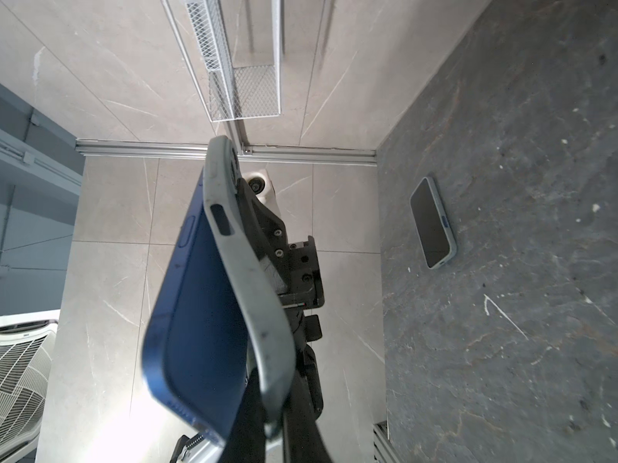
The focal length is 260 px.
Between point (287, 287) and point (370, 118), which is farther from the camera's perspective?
point (370, 118)

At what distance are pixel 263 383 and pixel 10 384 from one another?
2.567m

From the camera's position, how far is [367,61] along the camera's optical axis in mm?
517

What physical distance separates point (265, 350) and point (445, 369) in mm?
489

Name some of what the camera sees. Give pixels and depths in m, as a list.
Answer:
- phone case (254, 313): 0.069 m

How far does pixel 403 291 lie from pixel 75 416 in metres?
0.923

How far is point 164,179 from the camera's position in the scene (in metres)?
0.781

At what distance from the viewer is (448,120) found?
47.5cm

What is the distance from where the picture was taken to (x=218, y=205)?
0.349 feet

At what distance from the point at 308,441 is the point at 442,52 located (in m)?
0.599

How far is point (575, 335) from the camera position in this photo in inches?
11.02

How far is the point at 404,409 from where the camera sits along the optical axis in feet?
1.900

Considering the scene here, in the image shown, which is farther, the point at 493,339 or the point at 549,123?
the point at 493,339

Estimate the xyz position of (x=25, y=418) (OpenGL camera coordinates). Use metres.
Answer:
(-1.997, -1.239, -1.560)

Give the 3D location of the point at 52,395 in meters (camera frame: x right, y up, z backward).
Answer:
(-0.723, -0.436, -0.636)

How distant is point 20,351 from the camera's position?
1.517 m

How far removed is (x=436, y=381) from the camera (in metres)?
0.481

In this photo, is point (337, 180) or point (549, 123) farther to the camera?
point (337, 180)
